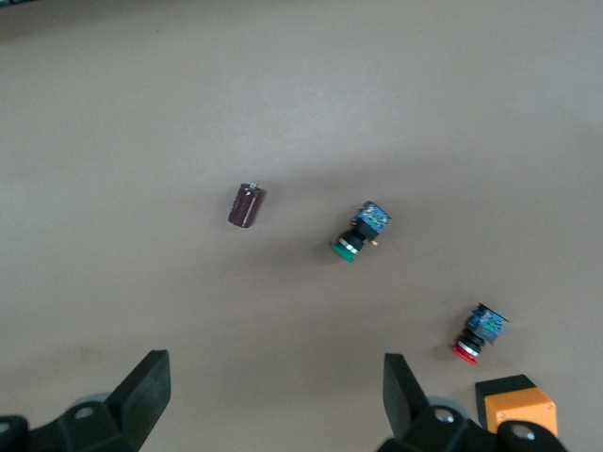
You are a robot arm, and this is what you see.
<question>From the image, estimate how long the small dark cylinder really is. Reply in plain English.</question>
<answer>Somewhere around 59 mm.</answer>
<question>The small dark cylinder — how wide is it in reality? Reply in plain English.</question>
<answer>I'd estimate 35 mm.</answer>
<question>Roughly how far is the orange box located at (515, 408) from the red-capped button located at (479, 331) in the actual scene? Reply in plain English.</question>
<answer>Estimated: 106 mm.</answer>
